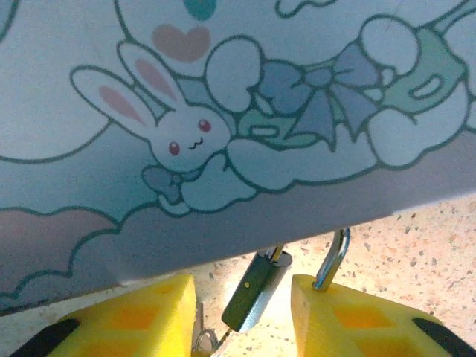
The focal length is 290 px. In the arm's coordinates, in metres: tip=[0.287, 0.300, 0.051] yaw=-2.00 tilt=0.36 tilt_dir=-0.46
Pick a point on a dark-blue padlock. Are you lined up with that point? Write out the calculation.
Dark-blue padlock: at (256, 286)
Going straight down, the gripper lands at: (243, 289)
Offset right in the picture: about 0.004 m
Offset up in the picture: about 0.002 m
Picture right, in the arm's axes = (cos(yaw), sin(yaw)) = (cos(-2.00), sin(-2.00)) = (-0.416, -0.909)
Picture up, in the arm's axes = (-sin(yaw), cos(yaw)) = (0.909, -0.416)
Move = offset right * picture right + offset up * picture up = 0.004 * (-0.416, -0.909) + 0.002 * (0.909, -0.416) = (0.000, -0.004) m
Target = tip + move = (0.287, 0.300) + (0.000, -0.004) = (0.287, 0.296) m
Length of the move = sqrt(0.000^2 + (-0.004)^2) = 0.004 m
Lined up (within 0.02 m)? 0.004 < 0.02, so yes
